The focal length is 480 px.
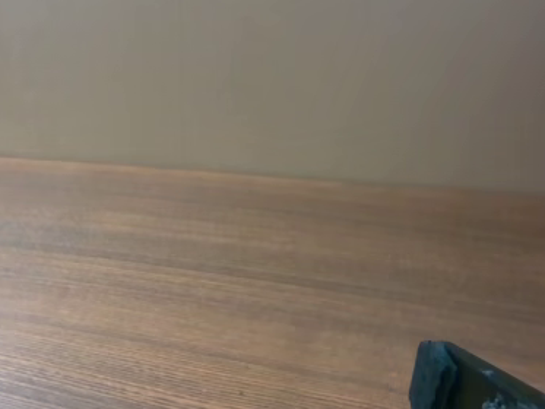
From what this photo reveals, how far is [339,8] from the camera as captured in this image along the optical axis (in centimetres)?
54.8

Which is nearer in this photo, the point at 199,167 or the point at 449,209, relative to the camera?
the point at 449,209

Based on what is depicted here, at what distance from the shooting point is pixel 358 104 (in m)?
0.596

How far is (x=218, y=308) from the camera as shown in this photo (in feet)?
1.299

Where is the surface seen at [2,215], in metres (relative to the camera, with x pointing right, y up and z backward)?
(-0.320, -0.014, -0.520)

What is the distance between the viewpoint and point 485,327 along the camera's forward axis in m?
0.396

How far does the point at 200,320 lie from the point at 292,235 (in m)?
0.160

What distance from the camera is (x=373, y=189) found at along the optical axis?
61.6 centimetres

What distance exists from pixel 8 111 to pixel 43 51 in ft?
0.383

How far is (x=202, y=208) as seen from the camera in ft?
1.818

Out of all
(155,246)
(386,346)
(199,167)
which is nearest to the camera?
(386,346)

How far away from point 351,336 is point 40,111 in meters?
0.535

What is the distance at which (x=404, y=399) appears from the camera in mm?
327

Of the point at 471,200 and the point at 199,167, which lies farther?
the point at 199,167

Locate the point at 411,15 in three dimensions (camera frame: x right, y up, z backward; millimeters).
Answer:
(151, 210, -546)

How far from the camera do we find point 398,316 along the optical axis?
1.317ft

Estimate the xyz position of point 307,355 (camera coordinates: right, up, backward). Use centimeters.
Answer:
(2.4, -11.0, -35.6)

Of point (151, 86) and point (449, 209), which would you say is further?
point (151, 86)

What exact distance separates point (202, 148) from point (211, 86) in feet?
0.284

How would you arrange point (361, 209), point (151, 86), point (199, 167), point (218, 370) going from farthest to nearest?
1. point (199, 167)
2. point (151, 86)
3. point (361, 209)
4. point (218, 370)

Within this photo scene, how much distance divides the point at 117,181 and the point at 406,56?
38.7 cm

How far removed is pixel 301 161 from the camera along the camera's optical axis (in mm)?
637

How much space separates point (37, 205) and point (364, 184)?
1.351 ft
